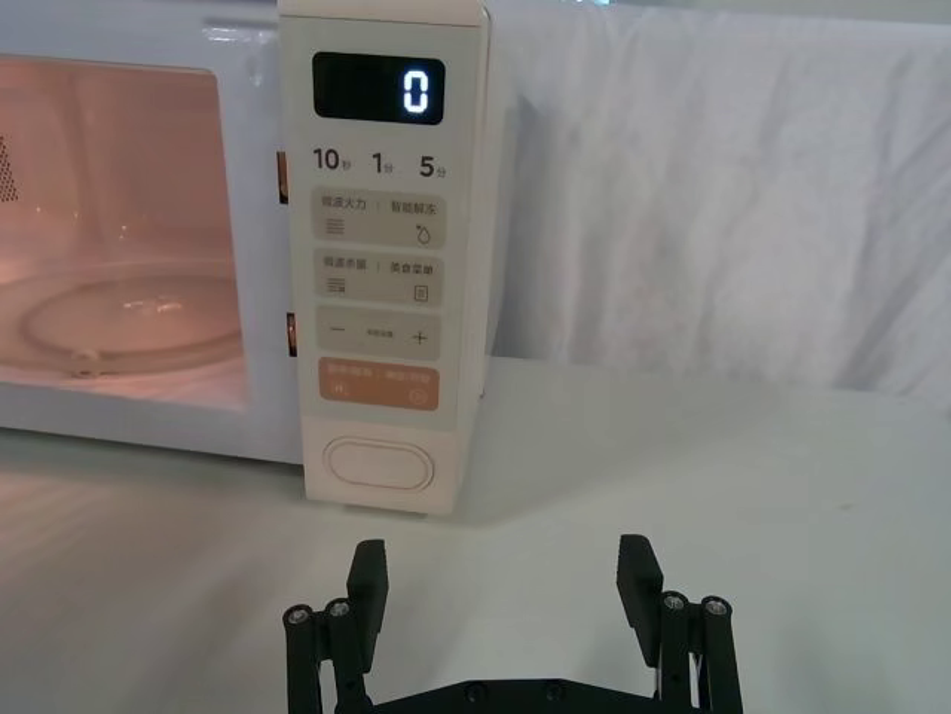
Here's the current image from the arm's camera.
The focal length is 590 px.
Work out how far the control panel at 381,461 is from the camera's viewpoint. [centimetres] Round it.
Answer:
30 centimetres
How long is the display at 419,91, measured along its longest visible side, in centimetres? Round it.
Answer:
5 centimetres
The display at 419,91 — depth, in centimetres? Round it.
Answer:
23 centimetres
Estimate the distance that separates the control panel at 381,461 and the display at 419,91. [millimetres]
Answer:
174 millimetres
